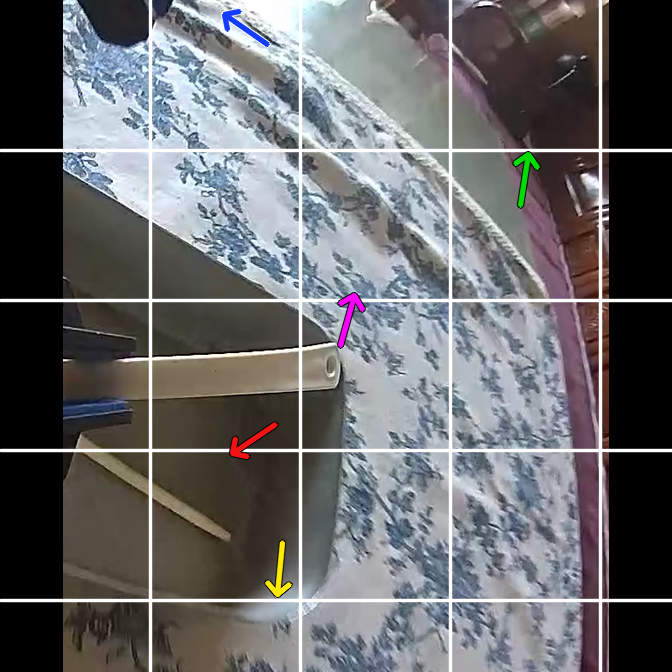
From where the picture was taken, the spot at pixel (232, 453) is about 236 millimeters away.
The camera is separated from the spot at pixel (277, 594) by 185 millimeters.
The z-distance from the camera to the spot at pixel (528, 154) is 1722 millimeters.
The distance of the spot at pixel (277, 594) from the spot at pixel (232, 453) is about 72 millimeters.
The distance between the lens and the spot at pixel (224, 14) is 392 millimeters.
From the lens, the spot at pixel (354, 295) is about 363 millimeters away.
